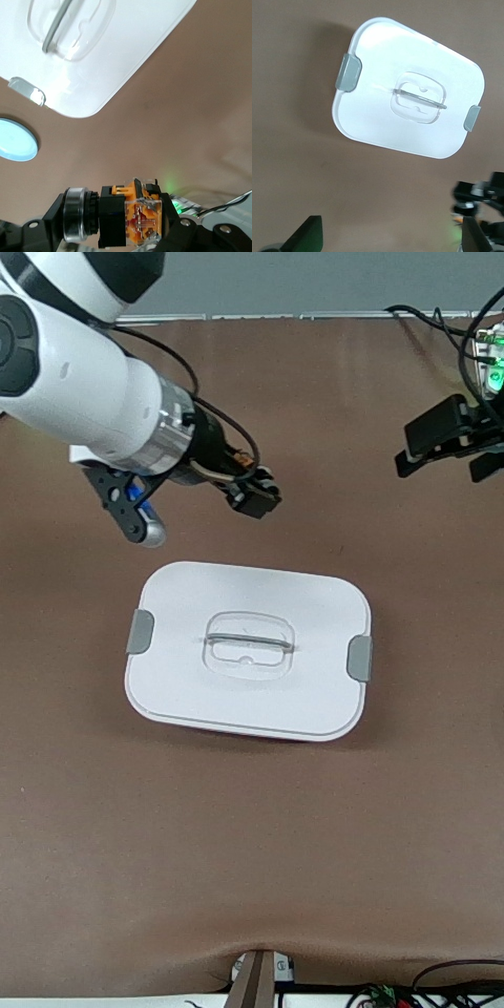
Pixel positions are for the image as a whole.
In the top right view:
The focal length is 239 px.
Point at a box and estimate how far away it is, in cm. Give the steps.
Pixel: (408, 122)
Endpoints: (390, 148), (427, 37)
Size in the image = √((427 - 390)² + (148 - 37)²) = 117 px
True size ≈ 23.8 cm
Depth = focal length × true size / size in the image = 239 × 23.8 / 117 = 48.6 cm
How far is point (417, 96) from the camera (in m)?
0.496
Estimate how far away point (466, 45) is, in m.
0.687
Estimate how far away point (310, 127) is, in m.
0.575
